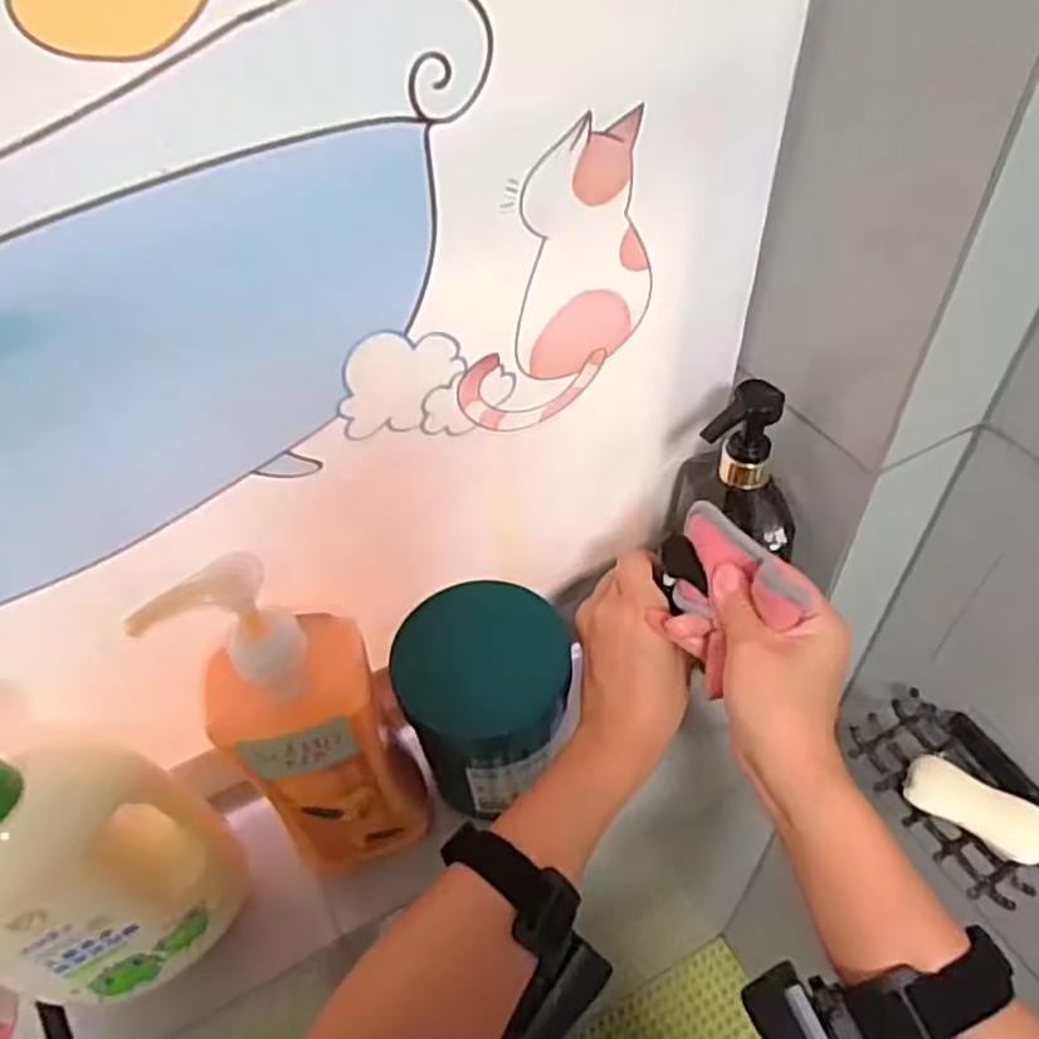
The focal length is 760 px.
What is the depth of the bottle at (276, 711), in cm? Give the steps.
Endpoints: (197, 572), (408, 847)
Real span ~ 19.4 cm
Apparent span = sqrt((408 - 197)**2 + (847 - 572)**2) = 347 px
Distance from the camera = focal length * real span / apparent span = 760 * 19.4 / 347 = 42.5 cm
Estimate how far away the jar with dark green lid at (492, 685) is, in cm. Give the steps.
Endpoints: (485, 579), (483, 820)
Real span ~ 16.0 cm
Apparent span = sqrt((485 - 483)**2 + (820 - 579)**2) = 241 px
Distance from the camera = focal length * real span / apparent span = 760 * 16.0 / 241 = 50.5 cm
